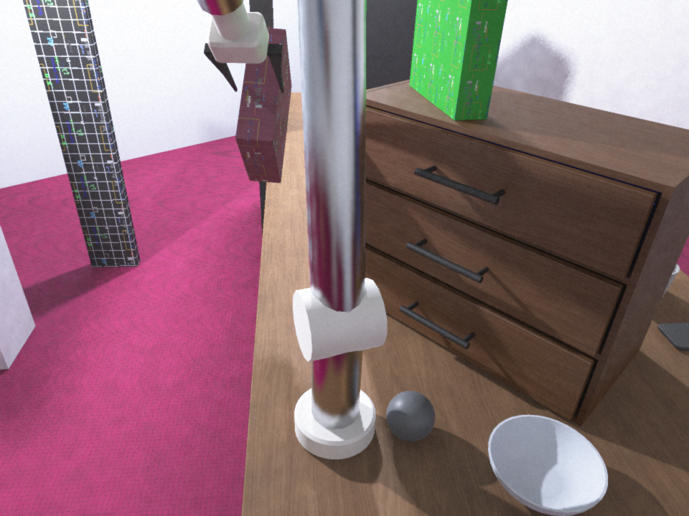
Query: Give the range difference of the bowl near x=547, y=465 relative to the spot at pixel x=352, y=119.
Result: 180 millimeters.
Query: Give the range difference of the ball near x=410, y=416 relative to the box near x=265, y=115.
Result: -157 millimeters.
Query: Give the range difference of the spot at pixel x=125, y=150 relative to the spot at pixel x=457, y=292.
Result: 2364 millimeters.
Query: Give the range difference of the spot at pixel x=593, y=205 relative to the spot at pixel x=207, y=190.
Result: -2261 millimeters.
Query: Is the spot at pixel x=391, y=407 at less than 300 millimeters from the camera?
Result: No.
